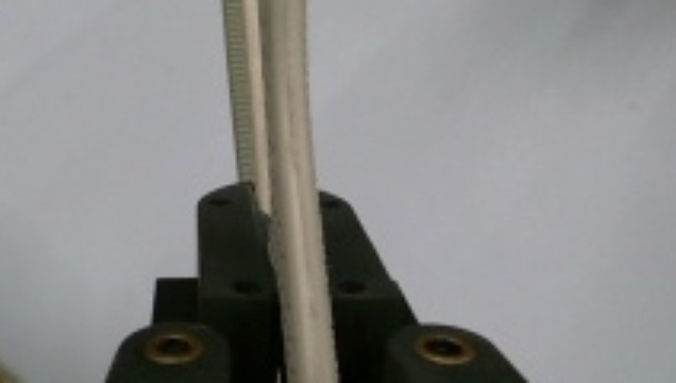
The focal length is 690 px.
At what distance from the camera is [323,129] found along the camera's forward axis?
40.6 cm

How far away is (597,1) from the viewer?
0.497 meters

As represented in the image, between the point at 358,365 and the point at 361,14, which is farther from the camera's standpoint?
the point at 361,14

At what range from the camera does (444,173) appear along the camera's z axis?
396 mm

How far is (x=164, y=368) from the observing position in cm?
7.0

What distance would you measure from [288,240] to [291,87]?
0.017 metres

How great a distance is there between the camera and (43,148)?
37.4 centimetres

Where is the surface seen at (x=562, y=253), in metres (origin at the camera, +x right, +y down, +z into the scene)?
(0.113, 0.033, 0.375)

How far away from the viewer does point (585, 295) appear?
0.363 m

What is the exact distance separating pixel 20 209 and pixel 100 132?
65mm

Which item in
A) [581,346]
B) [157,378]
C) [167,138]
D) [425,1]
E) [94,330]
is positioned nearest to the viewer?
[157,378]

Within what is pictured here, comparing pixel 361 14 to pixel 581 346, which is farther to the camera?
pixel 361 14

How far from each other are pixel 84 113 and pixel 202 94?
0.070 m

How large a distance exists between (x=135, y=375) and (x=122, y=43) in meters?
0.394

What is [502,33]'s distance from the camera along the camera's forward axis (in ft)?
1.540

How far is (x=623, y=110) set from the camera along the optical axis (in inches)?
17.36

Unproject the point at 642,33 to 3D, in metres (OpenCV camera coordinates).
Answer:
(0.189, -0.098, 0.483)

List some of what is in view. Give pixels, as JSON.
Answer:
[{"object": "hanger", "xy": [282, 183]}]
